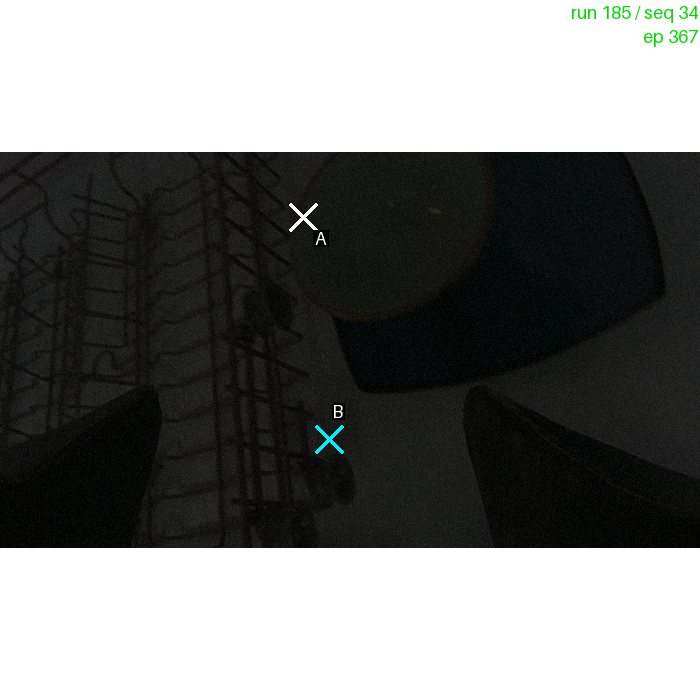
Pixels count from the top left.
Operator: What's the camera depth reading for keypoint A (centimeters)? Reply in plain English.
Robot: I'd estimate 30.4 centimetres.
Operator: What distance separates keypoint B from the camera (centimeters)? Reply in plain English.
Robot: Its depth is about 33.4 centimetres.
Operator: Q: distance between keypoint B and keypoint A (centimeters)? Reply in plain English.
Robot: Around 14.0 centimetres, point to point.
